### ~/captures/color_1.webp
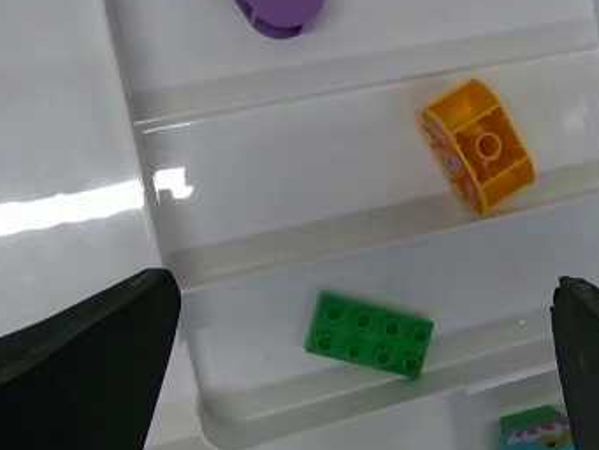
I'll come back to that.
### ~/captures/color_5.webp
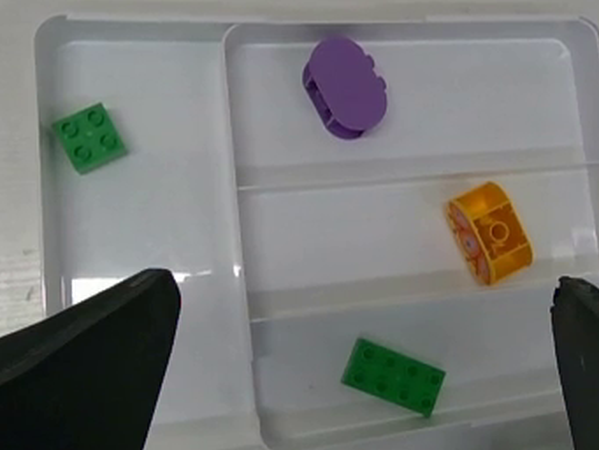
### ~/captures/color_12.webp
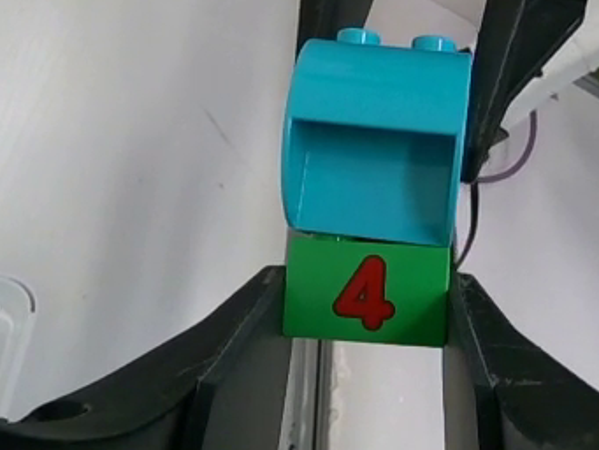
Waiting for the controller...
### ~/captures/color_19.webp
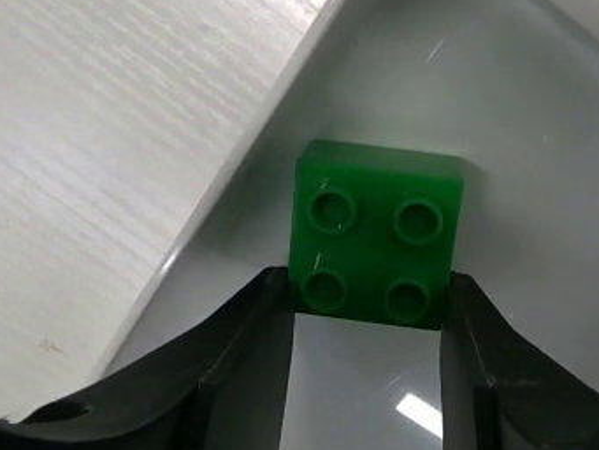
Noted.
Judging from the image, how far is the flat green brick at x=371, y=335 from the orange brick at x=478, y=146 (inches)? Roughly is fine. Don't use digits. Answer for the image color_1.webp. four inches
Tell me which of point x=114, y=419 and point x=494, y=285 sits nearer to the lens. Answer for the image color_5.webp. point x=114, y=419
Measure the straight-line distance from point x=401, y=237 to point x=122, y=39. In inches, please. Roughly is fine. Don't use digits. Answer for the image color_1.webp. seven inches
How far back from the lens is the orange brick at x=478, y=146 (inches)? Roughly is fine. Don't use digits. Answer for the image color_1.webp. fourteen inches
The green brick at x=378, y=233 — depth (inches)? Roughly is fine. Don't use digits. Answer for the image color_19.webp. five inches
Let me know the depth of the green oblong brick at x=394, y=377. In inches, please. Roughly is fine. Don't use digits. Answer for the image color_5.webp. eighteen inches
